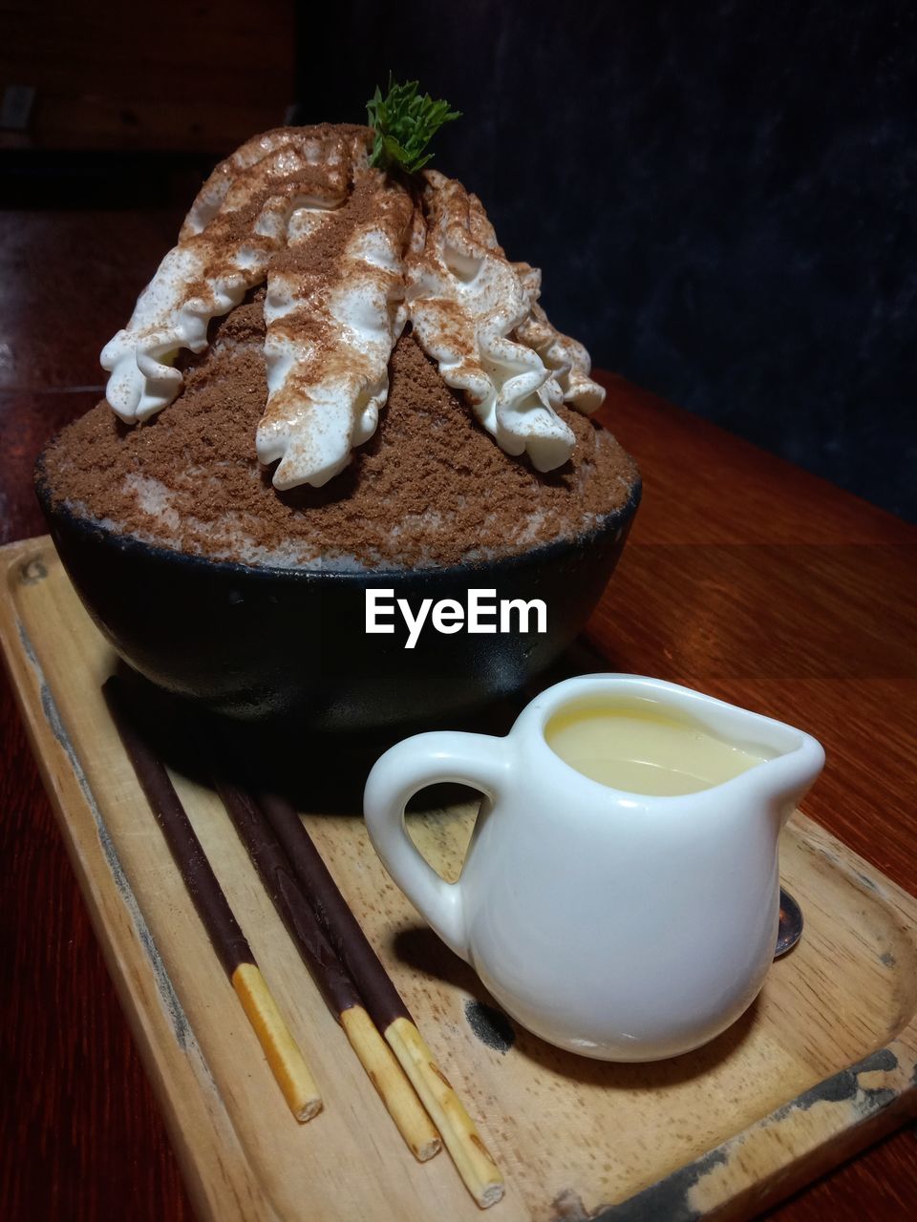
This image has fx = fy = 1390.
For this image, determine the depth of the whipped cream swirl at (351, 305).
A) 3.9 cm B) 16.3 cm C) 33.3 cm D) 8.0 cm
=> C
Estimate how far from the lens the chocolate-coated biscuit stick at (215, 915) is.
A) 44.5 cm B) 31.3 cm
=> B
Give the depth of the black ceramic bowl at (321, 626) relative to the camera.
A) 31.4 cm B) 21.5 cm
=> A
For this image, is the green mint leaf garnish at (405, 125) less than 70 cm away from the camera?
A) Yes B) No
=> A
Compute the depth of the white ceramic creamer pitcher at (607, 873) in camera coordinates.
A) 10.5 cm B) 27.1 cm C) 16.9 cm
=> B
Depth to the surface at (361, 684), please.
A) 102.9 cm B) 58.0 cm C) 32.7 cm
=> C
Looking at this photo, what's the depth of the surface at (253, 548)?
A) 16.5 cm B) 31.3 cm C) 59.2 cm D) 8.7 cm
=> B
